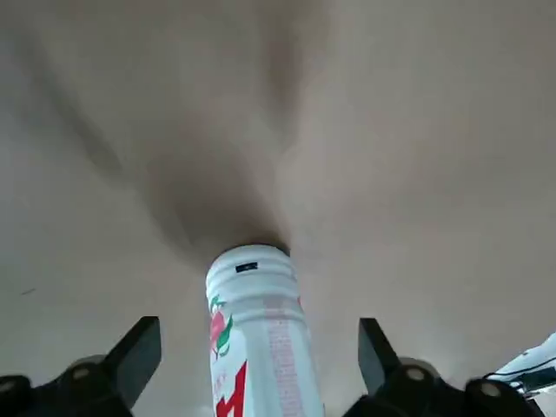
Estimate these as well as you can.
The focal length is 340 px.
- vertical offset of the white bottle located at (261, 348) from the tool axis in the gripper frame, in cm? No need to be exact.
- down 3 centimetres
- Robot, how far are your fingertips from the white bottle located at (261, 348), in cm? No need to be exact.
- approx 4 centimetres
